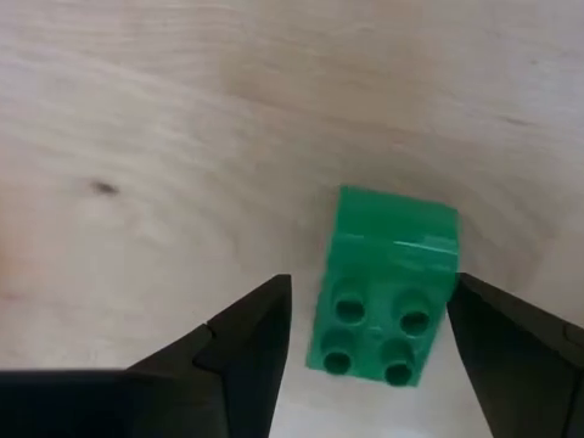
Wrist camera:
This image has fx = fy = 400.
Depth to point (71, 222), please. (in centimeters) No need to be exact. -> ~13cm
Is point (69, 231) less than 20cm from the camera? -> yes
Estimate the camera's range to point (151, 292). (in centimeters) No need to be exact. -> ~13cm
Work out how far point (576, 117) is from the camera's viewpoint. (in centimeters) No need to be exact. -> ~9cm
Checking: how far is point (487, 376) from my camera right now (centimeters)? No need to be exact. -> ~8cm
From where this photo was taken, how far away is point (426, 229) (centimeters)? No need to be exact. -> ~10cm
